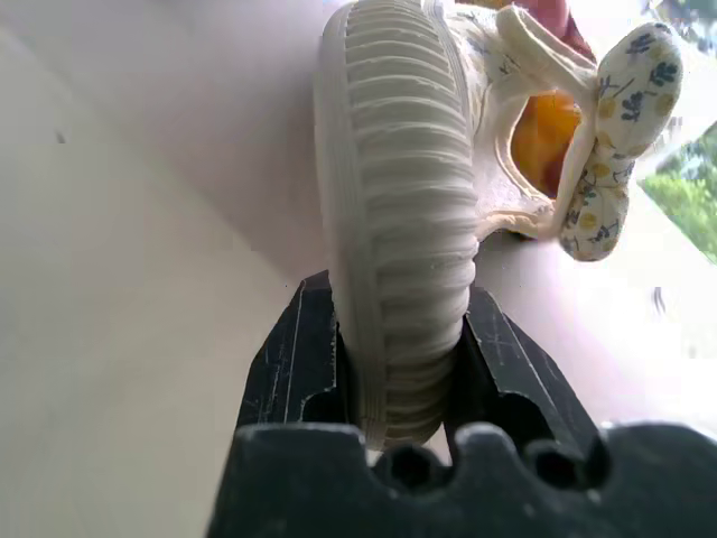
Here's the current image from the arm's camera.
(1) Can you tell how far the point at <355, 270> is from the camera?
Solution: 0.064 metres.
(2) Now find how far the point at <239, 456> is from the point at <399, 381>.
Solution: 0.025 metres.
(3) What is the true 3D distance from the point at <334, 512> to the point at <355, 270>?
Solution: 0.031 metres.
